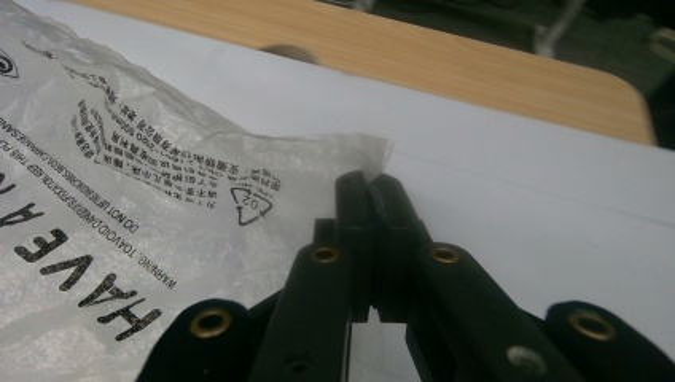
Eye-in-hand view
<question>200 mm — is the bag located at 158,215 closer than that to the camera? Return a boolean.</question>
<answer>true</answer>
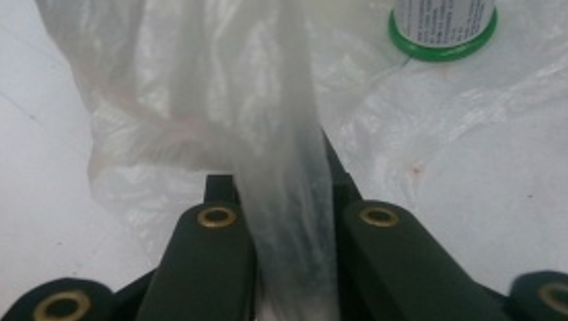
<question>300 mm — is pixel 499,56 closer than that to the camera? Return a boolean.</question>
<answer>true</answer>
